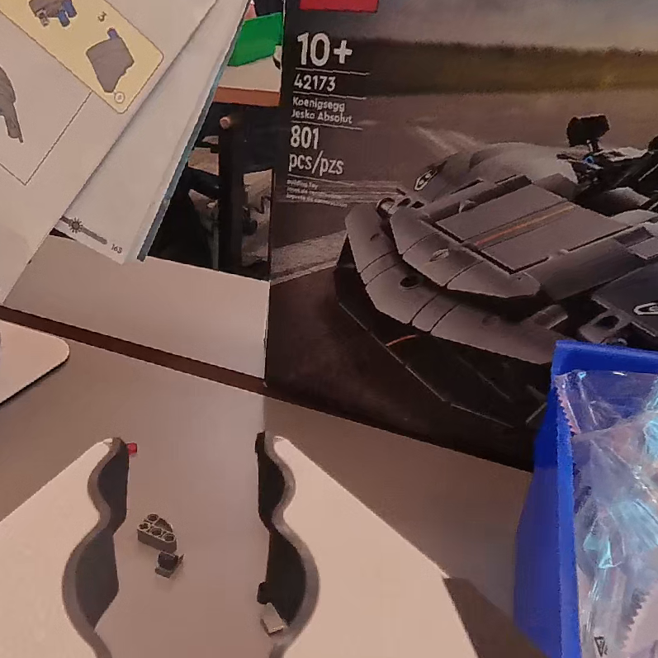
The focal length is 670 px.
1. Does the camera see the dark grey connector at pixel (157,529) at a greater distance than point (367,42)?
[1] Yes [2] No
2
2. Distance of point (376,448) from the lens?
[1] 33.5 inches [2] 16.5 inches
2
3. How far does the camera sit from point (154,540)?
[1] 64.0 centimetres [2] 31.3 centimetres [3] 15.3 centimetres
2
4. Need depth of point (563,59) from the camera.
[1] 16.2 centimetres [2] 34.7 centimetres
2
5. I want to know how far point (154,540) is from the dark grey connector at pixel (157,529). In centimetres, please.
0.7 centimetres
